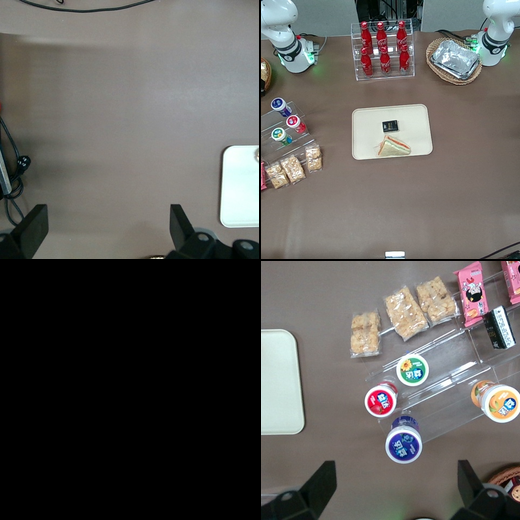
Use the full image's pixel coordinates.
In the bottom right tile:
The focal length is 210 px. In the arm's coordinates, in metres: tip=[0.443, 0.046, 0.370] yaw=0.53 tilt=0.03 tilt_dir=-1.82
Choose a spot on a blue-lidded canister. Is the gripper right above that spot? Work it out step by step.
Blue-lidded canister: pixel (403, 443)
Going straight down, the gripper lands at: (412, 389)
Gap right in the image ≈ -0.008 m
Gap up in the image ≈ -0.049 m
Image right, in the arm's axes = (cos(yaw), sin(yaw)) = (cos(0.53), sin(0.53)) = (0.863, 0.506)
Image up, in the arm's axes = (-sin(yaw), cos(yaw)) = (-0.506, 0.863)
Move = gap right · image right + gap up · image up = -0.008 · (0.863, 0.506) + (-0.049) · (-0.506, 0.863) = (0.018, -0.046) m
Goal = tip + move = (0.443, 0.046) + (0.018, -0.046) = (0.461, 0.000) m
Distance to move = √(0.018² + (-0.046)²) = 0.049 m
Lined up (within 0.02 m)? 0.049 ≥ 0.02, so no
